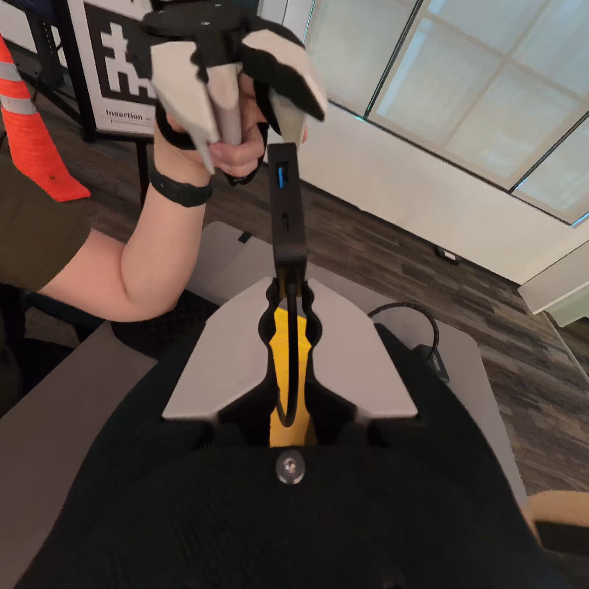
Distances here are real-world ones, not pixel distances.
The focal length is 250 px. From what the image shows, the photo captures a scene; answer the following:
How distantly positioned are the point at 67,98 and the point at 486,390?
288.5cm

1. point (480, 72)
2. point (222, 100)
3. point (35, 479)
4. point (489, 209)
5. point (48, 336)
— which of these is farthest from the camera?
point (489, 209)

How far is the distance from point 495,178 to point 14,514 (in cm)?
325.8

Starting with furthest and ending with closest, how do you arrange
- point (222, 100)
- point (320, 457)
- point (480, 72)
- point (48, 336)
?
point (480, 72) > point (48, 336) > point (222, 100) > point (320, 457)

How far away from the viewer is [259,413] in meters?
0.07

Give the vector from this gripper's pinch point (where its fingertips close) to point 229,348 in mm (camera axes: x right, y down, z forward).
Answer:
(-21, 25, -61)

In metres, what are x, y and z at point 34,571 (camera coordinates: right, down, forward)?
(-0.043, 0.046, 0.041)

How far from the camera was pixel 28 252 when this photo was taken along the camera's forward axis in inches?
10.74

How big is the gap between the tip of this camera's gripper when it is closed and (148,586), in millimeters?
121

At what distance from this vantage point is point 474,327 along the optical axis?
2.06 metres

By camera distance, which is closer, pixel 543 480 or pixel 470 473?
pixel 470 473

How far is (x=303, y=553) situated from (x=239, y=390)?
1.47 inches

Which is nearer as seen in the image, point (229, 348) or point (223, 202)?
point (229, 348)

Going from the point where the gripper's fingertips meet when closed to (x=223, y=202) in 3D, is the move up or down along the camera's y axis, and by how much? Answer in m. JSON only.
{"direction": "up", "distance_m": 0.722}

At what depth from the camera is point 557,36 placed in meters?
1.72

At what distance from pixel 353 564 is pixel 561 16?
3076 millimetres

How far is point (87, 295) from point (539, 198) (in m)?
3.40

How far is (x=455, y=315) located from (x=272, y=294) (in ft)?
7.86

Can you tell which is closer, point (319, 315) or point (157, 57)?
point (319, 315)

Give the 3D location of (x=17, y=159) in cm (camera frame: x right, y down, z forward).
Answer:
(-138.3, -67.3, 123.6)

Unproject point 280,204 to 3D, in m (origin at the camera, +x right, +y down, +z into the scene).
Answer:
(-0.006, -0.036, 0.099)

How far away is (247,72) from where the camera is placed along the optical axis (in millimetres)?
164

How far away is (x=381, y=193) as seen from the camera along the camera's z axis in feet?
8.42

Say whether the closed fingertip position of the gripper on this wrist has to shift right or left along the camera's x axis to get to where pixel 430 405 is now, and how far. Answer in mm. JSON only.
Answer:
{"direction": "right", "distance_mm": 38}

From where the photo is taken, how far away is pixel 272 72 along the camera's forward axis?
0.487 feet

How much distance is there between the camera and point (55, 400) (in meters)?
0.30

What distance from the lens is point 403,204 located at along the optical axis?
2.59 metres
